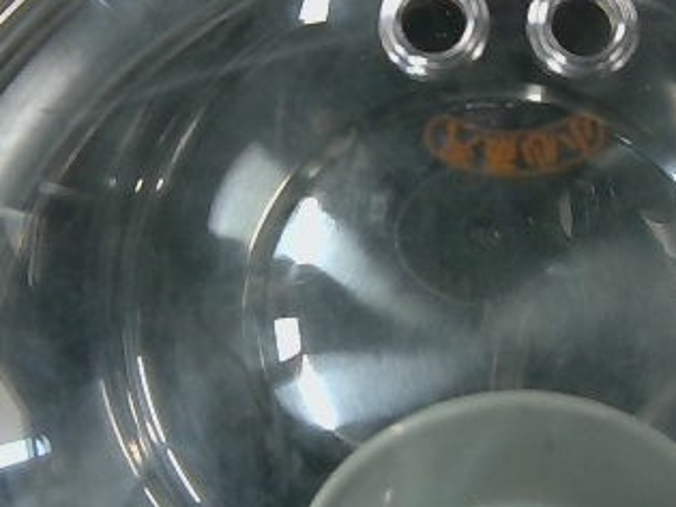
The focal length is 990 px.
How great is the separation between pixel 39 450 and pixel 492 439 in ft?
0.33

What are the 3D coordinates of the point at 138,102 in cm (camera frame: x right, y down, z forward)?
(-3.6, -2.8, 18.6)

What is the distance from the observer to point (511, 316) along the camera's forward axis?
211mm

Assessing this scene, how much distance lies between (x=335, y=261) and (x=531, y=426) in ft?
0.24

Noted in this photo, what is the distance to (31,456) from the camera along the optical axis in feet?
0.68

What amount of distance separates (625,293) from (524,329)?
0.02 metres

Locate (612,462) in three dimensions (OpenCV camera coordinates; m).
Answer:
(0.042, 0.032, 0.149)

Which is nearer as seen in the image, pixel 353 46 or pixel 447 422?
pixel 447 422

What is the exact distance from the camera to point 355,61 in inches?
7.53

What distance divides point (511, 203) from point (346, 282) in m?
0.04

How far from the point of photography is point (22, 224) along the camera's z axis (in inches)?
7.41

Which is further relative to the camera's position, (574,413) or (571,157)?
(571,157)

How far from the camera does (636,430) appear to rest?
0.15 metres

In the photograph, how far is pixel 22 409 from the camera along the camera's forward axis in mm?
203

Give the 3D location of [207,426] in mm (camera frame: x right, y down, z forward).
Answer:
(-29, 38, 228)

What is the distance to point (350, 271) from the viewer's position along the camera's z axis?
0.702ft

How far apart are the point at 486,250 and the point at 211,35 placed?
71 millimetres

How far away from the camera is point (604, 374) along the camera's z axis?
215 millimetres

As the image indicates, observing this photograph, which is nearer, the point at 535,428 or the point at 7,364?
the point at 535,428

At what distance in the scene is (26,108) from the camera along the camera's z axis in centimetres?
17.5

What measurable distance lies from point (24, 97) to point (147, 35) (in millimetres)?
23
